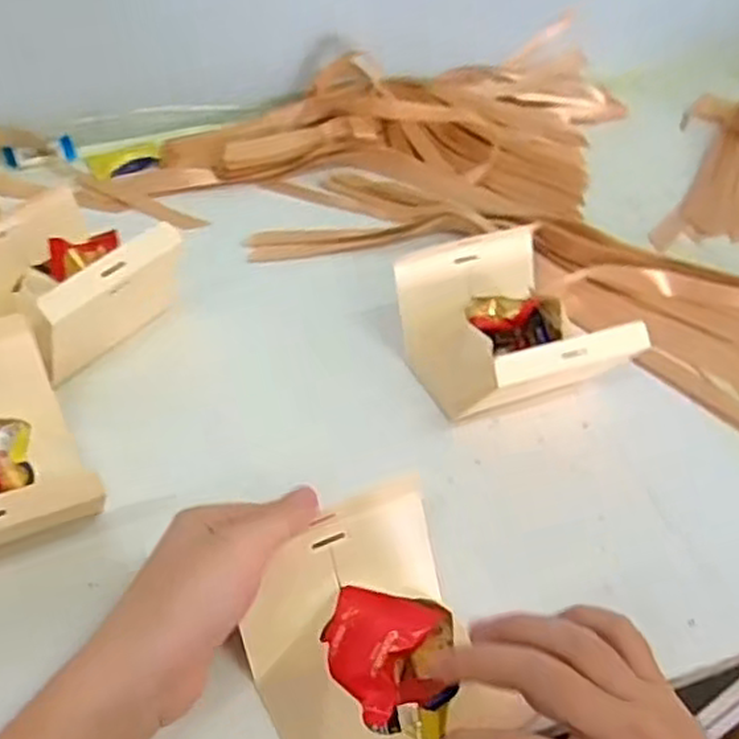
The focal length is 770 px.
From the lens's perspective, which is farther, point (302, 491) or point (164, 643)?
point (302, 491)

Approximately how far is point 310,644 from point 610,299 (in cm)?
41.6

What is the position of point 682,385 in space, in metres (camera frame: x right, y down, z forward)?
(0.250, 0.017, 0.638)

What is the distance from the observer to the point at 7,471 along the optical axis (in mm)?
450

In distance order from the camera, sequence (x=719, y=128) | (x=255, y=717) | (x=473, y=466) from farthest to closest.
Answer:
1. (x=719, y=128)
2. (x=473, y=466)
3. (x=255, y=717)

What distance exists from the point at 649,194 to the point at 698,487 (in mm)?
371

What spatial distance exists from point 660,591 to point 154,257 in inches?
16.60

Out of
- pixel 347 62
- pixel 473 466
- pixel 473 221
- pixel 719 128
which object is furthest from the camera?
pixel 719 128

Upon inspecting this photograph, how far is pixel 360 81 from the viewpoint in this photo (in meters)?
0.84

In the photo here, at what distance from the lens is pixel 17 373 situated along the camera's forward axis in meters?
0.51

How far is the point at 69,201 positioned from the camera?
0.64 m

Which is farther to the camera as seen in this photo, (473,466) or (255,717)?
(473,466)

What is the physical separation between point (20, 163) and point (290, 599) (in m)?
0.56

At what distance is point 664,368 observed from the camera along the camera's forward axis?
646 mm

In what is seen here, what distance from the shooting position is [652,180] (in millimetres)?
856

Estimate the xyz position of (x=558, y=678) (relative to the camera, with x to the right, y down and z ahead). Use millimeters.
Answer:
(84, 136, 322)

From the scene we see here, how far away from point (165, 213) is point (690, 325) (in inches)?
18.53

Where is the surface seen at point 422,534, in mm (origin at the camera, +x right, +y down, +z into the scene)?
(32, 101, 457)

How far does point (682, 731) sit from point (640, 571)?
185 mm

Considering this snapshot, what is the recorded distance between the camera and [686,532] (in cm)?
54.2

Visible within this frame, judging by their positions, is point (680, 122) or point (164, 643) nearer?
point (164, 643)

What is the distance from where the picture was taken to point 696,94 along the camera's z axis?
3.285 ft

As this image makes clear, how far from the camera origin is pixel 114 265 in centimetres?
55.5
